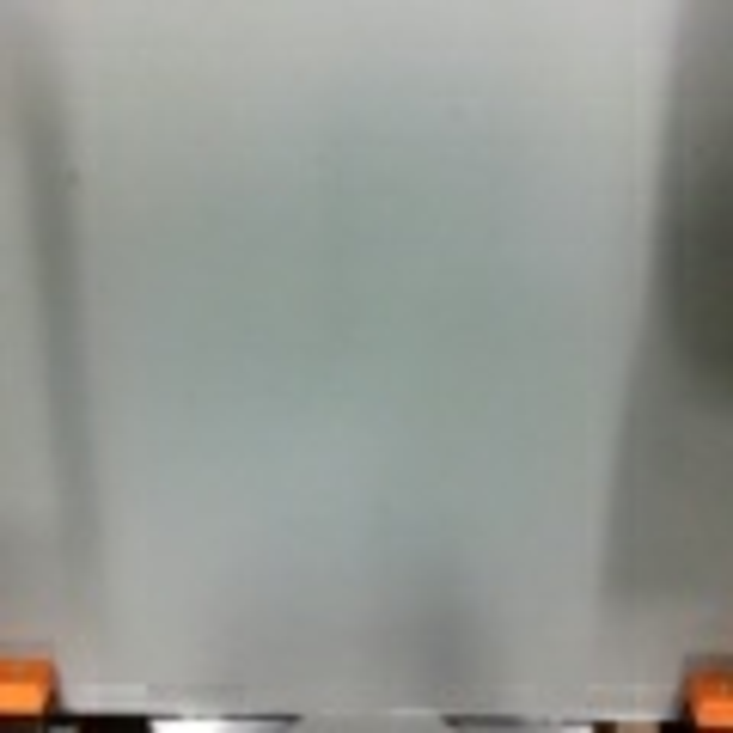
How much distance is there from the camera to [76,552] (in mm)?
360

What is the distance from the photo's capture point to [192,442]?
341 mm

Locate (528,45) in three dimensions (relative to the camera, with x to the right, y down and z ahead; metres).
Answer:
(0.041, -0.110, 0.294)

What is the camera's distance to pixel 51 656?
38.1 cm

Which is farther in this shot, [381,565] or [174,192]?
[381,565]

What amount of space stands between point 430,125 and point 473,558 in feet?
0.543

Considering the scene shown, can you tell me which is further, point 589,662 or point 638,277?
point 589,662

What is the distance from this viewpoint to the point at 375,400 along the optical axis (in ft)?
1.097

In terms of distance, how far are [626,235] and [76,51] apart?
0.186 meters

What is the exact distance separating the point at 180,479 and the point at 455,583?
115mm

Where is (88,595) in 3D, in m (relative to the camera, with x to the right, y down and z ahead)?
(-0.122, 0.079, 0.368)

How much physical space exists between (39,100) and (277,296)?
0.315 ft

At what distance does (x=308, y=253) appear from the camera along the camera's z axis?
0.314 m

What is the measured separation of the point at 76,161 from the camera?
30.5 centimetres

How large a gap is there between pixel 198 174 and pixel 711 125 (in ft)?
0.548

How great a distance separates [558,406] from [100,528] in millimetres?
179

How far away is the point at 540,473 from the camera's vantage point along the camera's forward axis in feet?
1.141

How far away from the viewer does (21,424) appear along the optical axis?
338 mm

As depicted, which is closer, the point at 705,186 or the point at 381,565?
the point at 705,186

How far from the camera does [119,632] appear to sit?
37.7 centimetres

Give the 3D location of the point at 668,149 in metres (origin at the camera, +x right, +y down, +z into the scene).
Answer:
(0.088, -0.080, 0.303)
